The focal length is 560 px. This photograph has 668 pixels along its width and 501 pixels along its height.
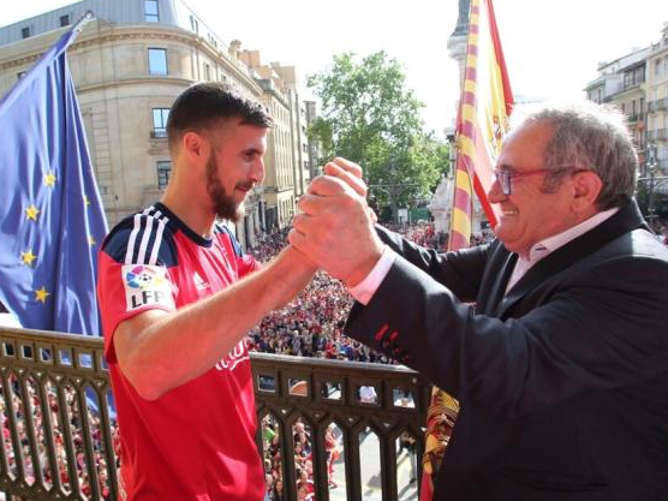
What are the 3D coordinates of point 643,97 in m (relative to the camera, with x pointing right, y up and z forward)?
(30.50, 15.04, 55.35)

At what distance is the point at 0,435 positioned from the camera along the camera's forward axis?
3767mm

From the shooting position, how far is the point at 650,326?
1.37 meters

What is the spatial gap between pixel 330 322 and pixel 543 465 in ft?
50.0

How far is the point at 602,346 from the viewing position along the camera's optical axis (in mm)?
1338

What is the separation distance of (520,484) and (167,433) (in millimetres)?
1138

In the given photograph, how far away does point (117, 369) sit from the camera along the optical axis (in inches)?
77.8

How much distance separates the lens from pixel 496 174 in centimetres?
184

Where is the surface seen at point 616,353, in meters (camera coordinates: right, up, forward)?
(0.68, -0.25, 1.35)

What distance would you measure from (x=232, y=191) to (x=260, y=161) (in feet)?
0.53

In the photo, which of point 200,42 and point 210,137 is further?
point 200,42

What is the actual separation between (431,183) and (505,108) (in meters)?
46.3

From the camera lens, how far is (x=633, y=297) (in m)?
1.38

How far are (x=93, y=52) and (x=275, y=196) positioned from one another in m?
24.2

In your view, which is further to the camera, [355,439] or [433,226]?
[433,226]

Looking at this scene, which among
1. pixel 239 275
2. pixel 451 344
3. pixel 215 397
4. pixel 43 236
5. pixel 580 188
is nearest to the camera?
pixel 451 344

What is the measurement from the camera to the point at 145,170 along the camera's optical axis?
31240mm

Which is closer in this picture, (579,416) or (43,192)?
(579,416)

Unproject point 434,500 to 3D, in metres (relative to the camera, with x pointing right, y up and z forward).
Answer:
(0.32, -0.80, 1.80)

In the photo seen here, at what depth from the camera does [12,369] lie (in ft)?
11.5

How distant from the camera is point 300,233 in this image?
140 centimetres

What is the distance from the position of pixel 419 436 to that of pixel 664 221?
51052 mm

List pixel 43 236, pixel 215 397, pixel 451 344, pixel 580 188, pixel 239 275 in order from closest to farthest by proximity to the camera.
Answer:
pixel 451 344
pixel 580 188
pixel 215 397
pixel 239 275
pixel 43 236
